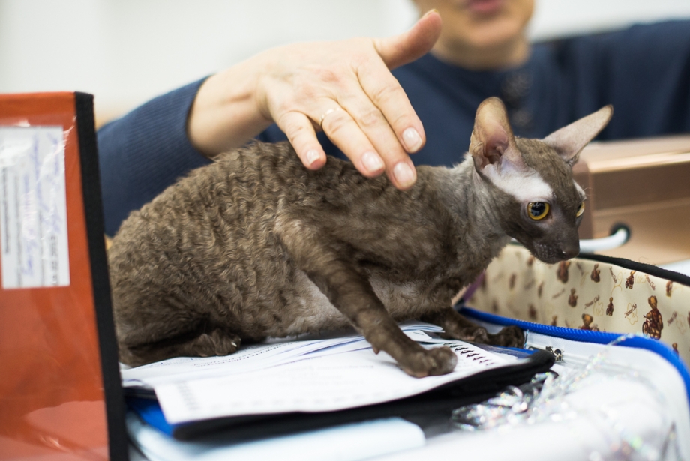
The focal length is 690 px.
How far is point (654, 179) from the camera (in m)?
0.650
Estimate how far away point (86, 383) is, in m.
0.405
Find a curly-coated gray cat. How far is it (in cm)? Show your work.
Location: (337, 244)
Edges: (112, 293), (581, 196)
Apparent size = sqrt((581 - 112)^2 + (293 - 196)^2) = 479 px
Actual size: about 37.1 cm
Depth = focal length * actual size / apparent size = 690 * 37.1 / 479 = 53.4 cm
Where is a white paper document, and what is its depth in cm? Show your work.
Location: (296, 378)
Edges: (125, 381), (512, 360)
Apparent size = sqrt((512 - 125)^2 + (381 - 360)^2) = 388 px
Actual size: about 24.1 cm
Depth = focal length * actual size / apparent size = 690 * 24.1 / 388 = 42.9 cm
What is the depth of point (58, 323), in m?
0.406
